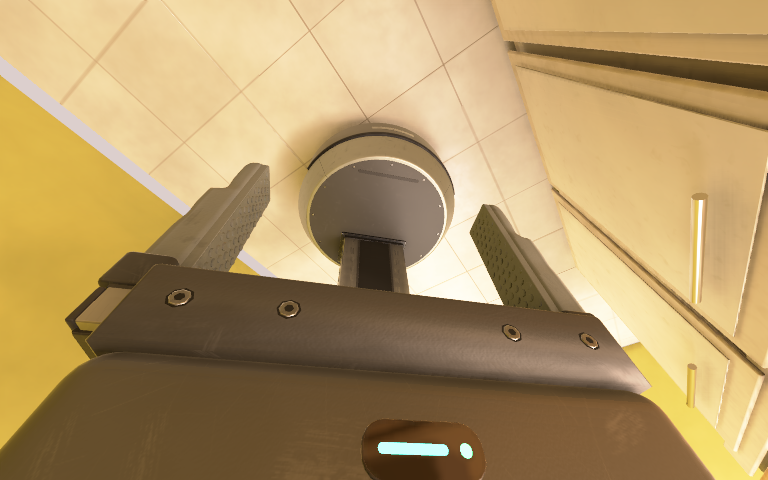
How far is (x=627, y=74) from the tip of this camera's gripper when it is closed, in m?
0.56

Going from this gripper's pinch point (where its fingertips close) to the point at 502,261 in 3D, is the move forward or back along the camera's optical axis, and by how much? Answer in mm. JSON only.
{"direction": "back", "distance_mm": 24}

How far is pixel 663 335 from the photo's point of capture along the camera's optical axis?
0.83 metres

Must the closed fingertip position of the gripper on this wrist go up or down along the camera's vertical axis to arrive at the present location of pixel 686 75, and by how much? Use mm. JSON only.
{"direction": "up", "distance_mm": 219}

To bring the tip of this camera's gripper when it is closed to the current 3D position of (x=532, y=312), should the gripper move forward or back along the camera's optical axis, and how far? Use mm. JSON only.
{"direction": "back", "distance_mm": 78}

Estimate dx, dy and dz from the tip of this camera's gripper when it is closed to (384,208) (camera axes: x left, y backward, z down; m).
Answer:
(-0.005, -0.781, -0.083)

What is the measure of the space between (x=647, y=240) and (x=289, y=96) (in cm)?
108.0

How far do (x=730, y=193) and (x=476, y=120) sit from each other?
29.45 inches

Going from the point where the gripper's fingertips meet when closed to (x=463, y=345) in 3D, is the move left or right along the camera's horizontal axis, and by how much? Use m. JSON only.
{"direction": "right", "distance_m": 0.020}

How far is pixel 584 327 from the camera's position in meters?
0.07

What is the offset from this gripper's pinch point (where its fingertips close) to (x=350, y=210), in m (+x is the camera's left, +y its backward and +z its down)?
(0.107, -0.780, -0.077)

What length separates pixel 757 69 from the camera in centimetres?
32.8

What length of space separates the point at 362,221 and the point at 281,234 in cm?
51.3

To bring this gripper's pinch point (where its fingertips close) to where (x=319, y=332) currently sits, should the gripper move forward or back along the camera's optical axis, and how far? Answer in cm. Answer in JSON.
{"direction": "back", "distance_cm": 9.6}

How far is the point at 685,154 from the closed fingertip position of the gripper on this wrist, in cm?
53.6

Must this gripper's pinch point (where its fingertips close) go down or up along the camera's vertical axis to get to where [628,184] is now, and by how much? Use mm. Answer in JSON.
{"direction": "up", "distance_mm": 97}

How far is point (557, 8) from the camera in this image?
525mm

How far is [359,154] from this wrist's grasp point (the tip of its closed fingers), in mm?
724

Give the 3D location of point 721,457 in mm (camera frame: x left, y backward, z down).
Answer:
(-1712, -1438, 1103)

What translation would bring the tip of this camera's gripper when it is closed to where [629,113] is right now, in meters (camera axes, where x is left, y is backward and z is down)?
(-0.426, -0.337, -0.197)
